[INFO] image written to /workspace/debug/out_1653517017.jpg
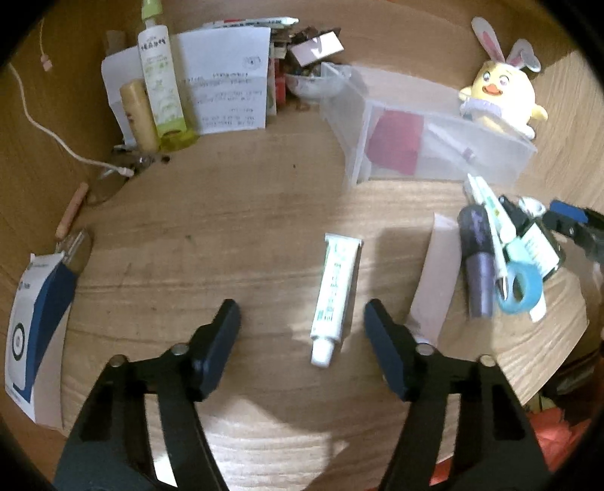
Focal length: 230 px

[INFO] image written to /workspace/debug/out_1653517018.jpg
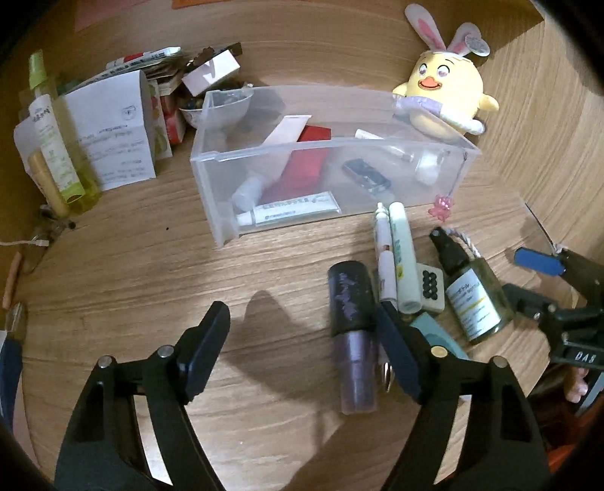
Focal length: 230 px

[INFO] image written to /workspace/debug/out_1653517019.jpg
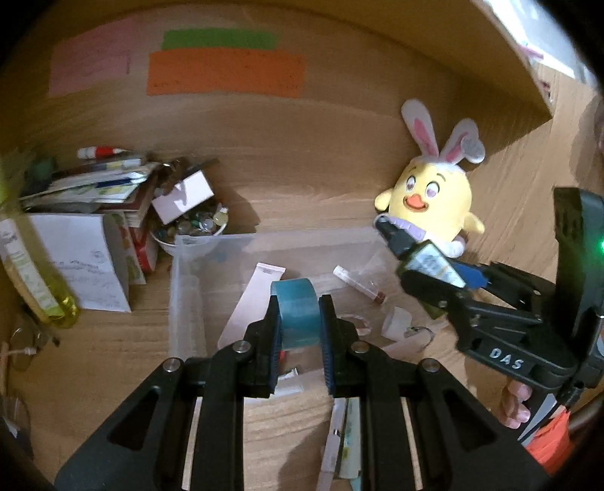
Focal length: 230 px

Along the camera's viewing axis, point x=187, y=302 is 8.0 inches out.
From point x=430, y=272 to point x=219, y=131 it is 11.6 inches.
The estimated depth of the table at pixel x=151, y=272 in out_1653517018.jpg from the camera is 6.0 inches.
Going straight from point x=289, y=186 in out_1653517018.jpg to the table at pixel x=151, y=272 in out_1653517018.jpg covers 4.9 inches.
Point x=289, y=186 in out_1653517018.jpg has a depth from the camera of 6.0 inches.
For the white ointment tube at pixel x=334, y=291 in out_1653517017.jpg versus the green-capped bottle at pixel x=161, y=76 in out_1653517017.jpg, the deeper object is the green-capped bottle.
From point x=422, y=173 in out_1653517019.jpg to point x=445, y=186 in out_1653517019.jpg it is 1.8 inches.
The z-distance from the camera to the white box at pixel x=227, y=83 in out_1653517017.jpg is 8.3 inches.
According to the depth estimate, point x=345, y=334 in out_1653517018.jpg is 4.5 inches from the camera.
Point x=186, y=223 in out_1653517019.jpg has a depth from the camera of 10.0 inches.
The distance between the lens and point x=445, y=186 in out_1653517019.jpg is 12.0 inches.
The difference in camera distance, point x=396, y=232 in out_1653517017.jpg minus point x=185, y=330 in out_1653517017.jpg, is 1.8 inches.
